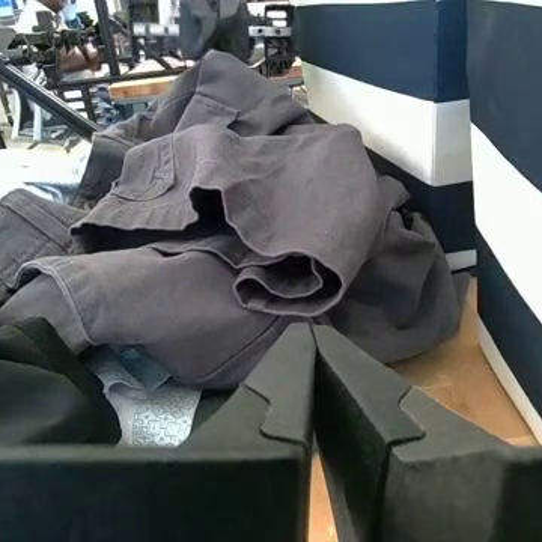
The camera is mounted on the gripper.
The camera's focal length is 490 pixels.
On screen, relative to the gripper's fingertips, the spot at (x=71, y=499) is lower.
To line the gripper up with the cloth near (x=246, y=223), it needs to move 21 mm to the left.
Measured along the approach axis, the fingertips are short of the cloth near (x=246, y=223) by 167 mm.
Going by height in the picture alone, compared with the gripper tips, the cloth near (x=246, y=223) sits higher.
